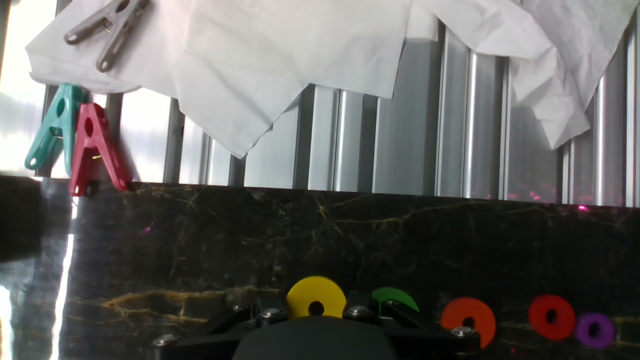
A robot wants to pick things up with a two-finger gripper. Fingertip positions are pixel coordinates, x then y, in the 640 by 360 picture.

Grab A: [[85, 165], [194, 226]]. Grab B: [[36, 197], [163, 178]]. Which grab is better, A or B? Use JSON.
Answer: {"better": "B", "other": "finger_hits_object"}

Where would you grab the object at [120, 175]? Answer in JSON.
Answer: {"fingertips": [[24, 132], [143, 191]]}

